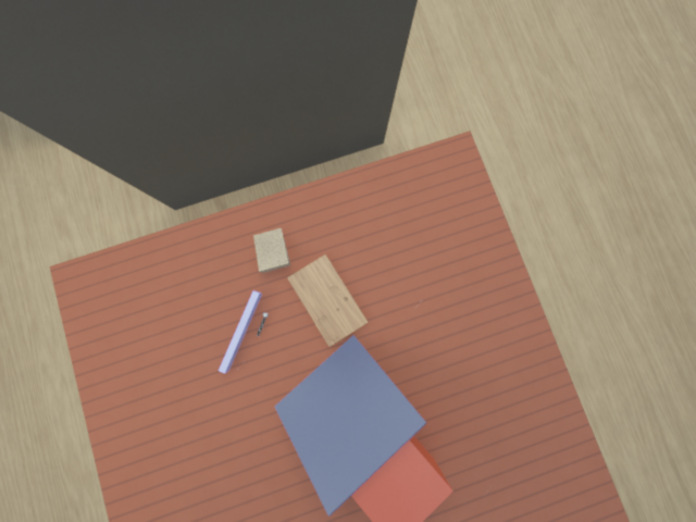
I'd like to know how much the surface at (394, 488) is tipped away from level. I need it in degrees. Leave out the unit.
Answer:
0
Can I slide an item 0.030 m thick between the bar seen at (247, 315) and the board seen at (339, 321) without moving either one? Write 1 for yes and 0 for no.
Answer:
1
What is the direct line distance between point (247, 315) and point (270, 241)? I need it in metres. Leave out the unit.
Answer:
0.131
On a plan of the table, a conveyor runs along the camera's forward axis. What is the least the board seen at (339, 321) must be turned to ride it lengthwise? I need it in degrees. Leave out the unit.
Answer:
36
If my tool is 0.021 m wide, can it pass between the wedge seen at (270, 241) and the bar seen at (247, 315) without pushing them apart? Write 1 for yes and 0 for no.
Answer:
1
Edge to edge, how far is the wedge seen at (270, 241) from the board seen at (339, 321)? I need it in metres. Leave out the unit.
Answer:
0.017
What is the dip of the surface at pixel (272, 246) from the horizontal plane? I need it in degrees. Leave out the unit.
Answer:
22
